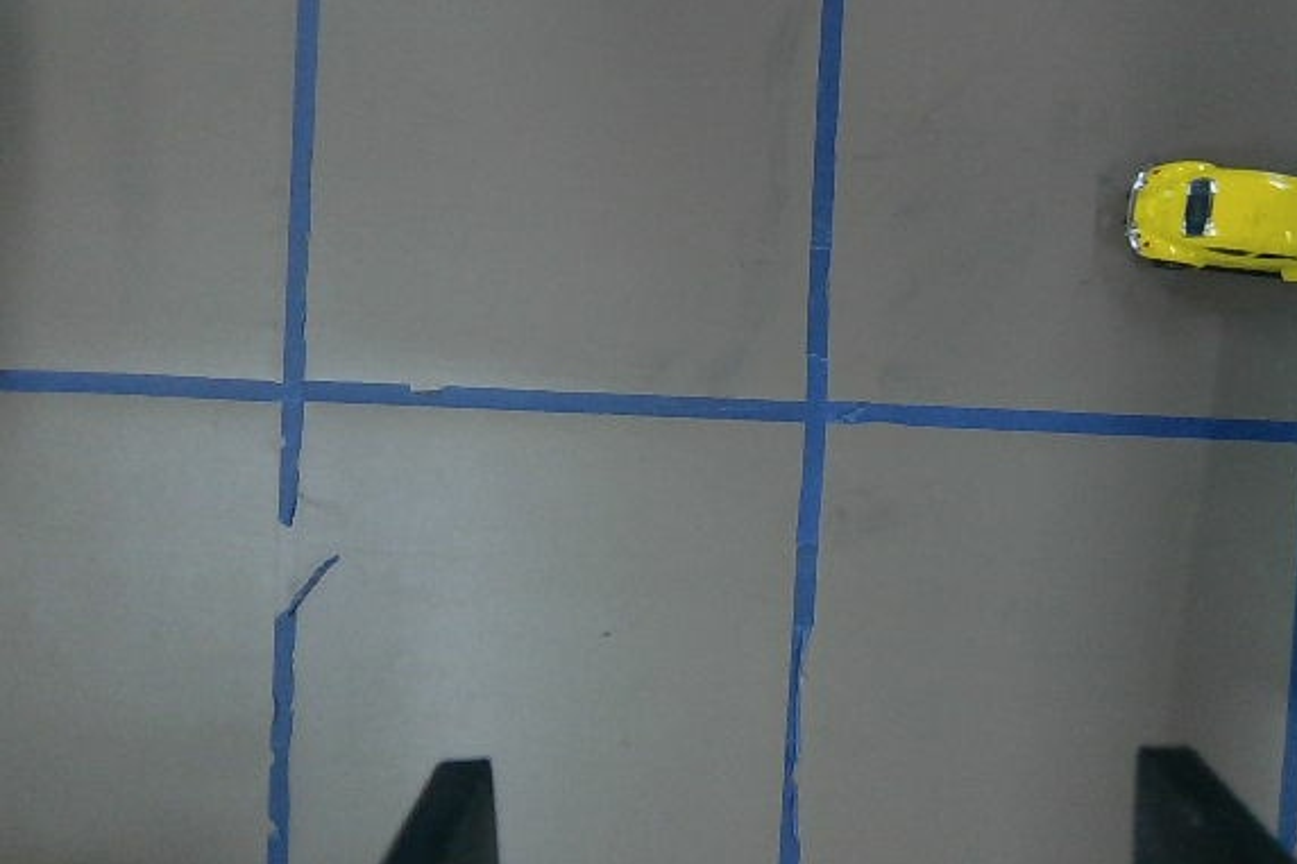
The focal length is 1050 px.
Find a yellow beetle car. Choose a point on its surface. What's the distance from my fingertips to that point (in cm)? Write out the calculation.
Where the fingertips would meet: pixel (810, 781), depth ≈ 16.0 cm
Yellow beetle car: pixel (1202, 214), depth ≈ 46.4 cm
Ahead = object depth - fingertip depth = 46.4 - 16.0 = 30.4 cm
Right of the fingertips ≈ 19.5 cm
Down from the fingertips ≈ -13.7 cm
Distance = √(ahead² + right² + down²) = √(30.4² + 19.5² + (-13.7)²) = 38.6 cm
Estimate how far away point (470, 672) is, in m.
0.502
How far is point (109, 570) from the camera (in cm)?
49.9
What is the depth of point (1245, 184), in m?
0.461
